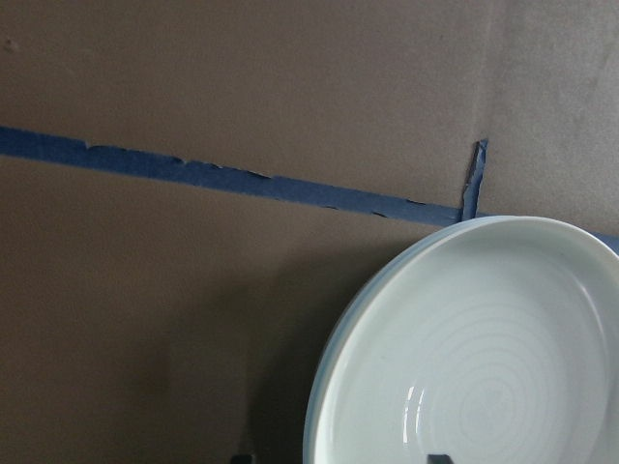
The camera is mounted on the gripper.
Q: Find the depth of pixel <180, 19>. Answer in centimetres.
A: 17.7
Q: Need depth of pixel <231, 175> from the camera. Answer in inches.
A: 7.3
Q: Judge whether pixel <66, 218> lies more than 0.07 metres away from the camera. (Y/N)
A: Y
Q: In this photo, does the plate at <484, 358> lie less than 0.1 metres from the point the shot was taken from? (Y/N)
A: N
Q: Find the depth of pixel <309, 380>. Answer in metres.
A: 0.200
